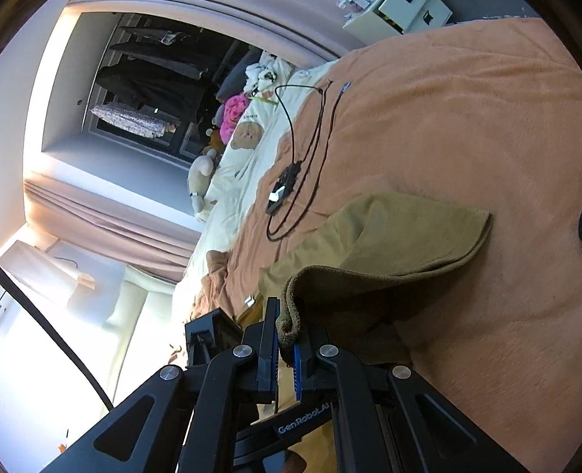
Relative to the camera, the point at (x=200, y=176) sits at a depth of 146.9 cm.
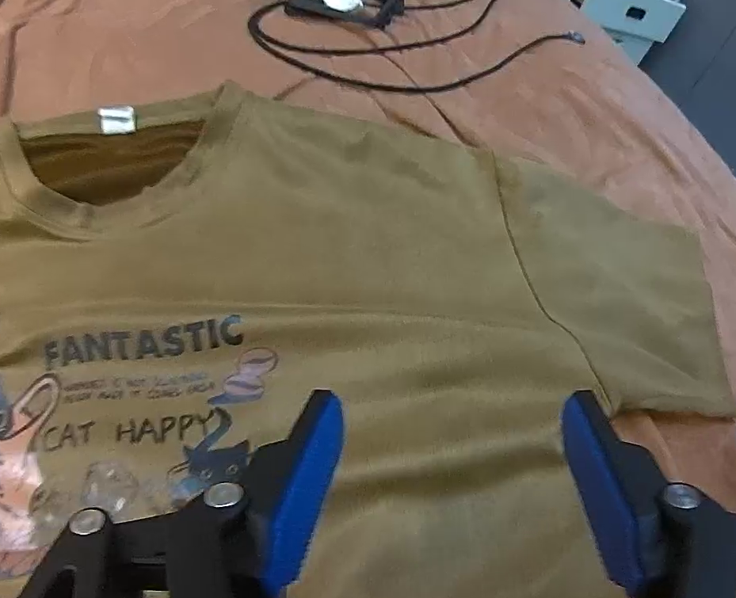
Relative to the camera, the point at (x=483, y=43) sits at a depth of 40.7 cm.
